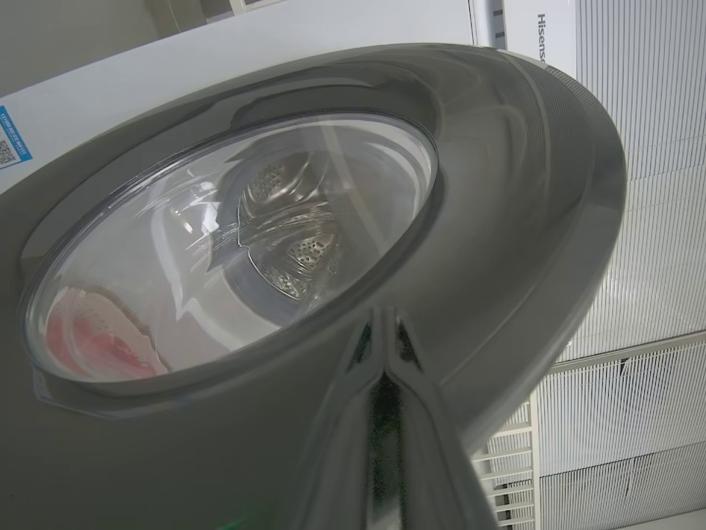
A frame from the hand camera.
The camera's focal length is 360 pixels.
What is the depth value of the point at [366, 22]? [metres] About 0.402 metres.
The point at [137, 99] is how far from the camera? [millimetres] About 443 millimetres.
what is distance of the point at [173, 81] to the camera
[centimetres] About 43.6 centimetres.
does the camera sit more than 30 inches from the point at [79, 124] No.
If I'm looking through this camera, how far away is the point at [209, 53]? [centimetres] About 42.6 centimetres.
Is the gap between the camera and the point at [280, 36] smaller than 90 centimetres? Yes.
